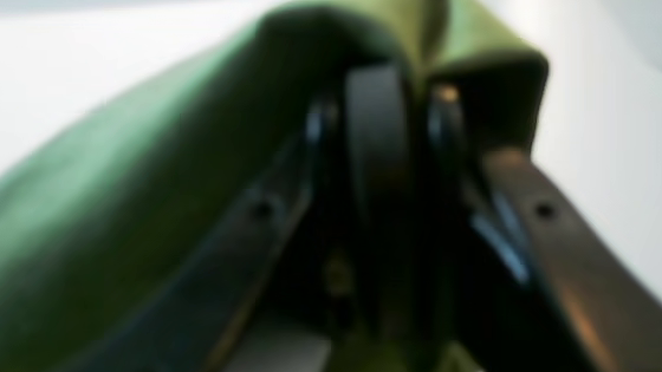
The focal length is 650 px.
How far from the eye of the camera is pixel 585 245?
74mm

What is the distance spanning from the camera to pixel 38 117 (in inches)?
16.14

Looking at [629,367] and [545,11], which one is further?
[545,11]

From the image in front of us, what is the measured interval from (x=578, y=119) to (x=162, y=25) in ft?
1.060

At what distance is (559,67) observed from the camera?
39.3 centimetres

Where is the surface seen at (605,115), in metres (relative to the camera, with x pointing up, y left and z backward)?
(0.040, -0.155, -0.348)

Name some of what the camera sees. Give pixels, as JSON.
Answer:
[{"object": "t-shirt", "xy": [123, 208]}]

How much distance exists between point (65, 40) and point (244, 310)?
0.483m

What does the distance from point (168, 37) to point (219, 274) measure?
0.448 m

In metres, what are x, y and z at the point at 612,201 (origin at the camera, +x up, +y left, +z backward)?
(-0.007, -0.134, -0.294)

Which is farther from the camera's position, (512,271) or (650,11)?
(650,11)

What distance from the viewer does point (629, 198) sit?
294mm

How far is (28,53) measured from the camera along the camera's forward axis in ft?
1.609

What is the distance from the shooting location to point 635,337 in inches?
2.37

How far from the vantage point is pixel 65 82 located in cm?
44.6

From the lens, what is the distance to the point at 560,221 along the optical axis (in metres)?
0.078

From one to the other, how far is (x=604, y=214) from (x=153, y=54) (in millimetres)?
326
